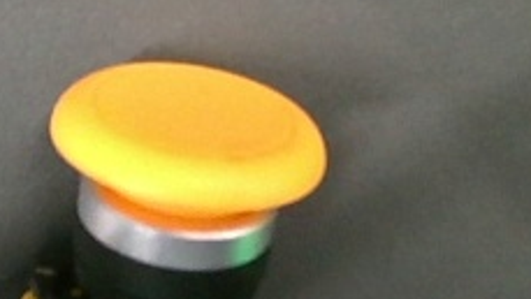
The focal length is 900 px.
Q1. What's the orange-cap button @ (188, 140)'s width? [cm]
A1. 3.8cm

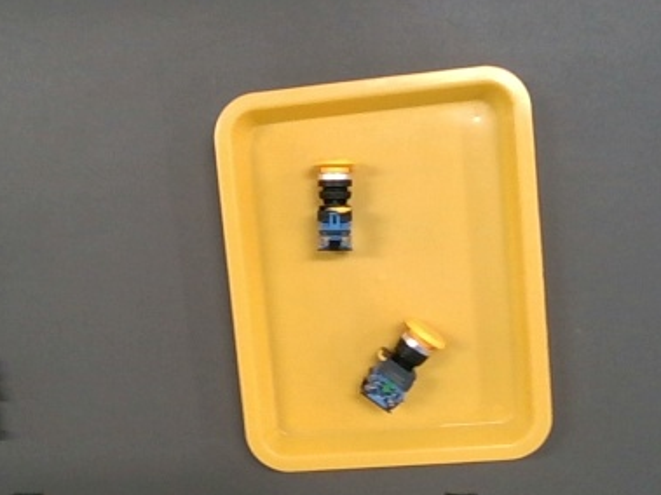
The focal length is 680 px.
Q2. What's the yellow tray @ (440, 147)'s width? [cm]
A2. 26.4cm

